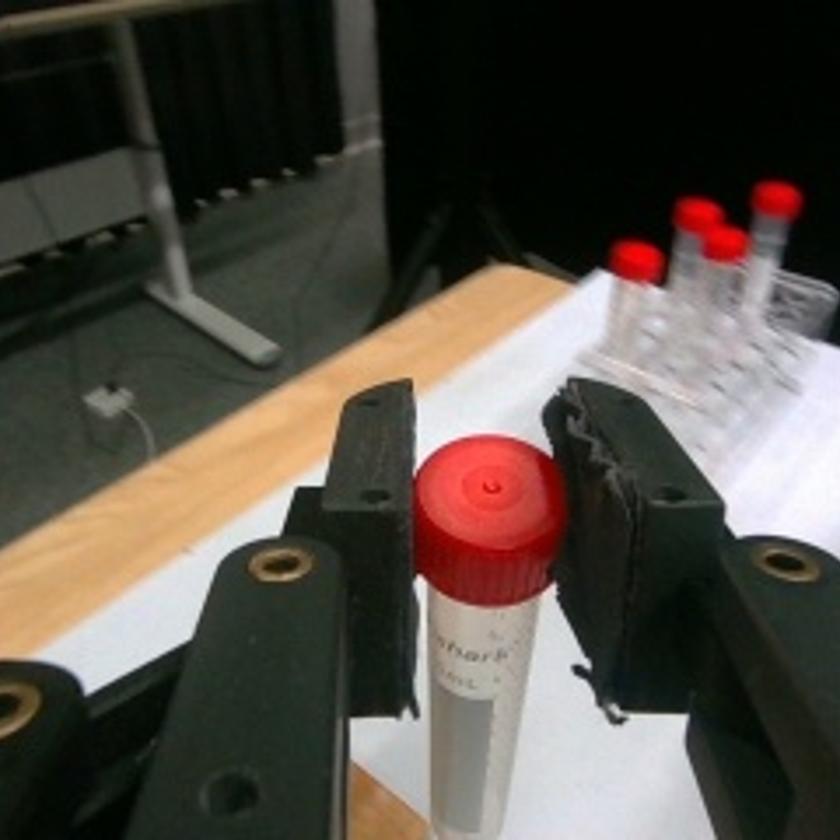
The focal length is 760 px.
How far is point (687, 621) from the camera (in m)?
0.076
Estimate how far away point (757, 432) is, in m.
0.450
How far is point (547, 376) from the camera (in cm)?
50.3
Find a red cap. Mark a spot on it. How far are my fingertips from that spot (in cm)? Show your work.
Where the fingertips would meet: pixel (481, 472), depth ≈ 11.4 cm
Red cap: pixel (491, 495), depth ≈ 8.6 cm
Ahead = object depth − fingertip depth = 8.6 − 11.4 = -2.8 cm
Right of the fingertips ≈ -0.1 cm
Down from the fingertips ≈ 0.1 cm
Distance = √(ahead² + right² + down²) = √((-2.8)² + (-0.1)² + 0.1²) = 2.8 cm
